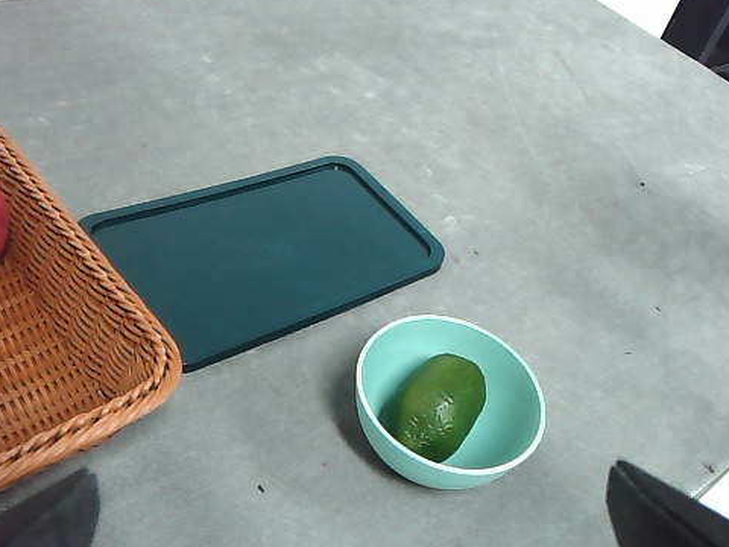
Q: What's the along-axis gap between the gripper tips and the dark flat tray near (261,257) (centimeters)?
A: 42.4 cm from the fingertips.
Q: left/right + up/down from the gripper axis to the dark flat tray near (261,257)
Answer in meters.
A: You'd move 0.076 m left and 0.075 m down.
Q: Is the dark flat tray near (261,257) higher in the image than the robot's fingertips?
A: Yes.
